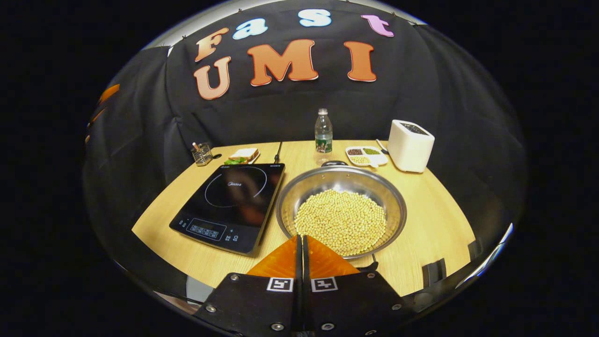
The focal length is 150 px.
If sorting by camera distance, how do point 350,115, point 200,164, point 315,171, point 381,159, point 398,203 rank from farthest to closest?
point 350,115
point 200,164
point 381,159
point 315,171
point 398,203

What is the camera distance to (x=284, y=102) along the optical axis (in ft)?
2.237

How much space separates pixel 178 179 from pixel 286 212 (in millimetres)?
611

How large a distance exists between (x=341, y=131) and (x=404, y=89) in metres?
0.485

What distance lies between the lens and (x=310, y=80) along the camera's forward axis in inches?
23.49

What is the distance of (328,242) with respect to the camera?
0.806 feet

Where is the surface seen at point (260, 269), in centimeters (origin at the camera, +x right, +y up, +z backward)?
(-2.6, -7.4, -7.9)

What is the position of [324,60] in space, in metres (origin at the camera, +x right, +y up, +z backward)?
(0.120, 0.615, -0.518)

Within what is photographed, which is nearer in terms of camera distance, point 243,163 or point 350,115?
point 243,163

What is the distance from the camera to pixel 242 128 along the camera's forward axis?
789 mm

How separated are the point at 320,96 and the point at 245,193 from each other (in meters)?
0.622

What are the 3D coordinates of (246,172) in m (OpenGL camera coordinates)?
(-0.152, 0.001, -0.417)

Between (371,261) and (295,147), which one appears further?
(295,147)

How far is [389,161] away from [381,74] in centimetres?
53.5

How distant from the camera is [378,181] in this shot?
1.017 ft

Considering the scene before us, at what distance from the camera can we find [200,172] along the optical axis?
0.577 meters

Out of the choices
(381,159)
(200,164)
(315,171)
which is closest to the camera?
(315,171)

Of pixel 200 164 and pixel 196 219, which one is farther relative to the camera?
pixel 200 164

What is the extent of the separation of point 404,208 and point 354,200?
4.85 inches

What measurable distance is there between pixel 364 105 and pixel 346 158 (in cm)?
38.3

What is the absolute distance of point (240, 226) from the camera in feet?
0.809

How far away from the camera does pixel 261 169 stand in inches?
16.76

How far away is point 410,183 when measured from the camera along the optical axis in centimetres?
36.9
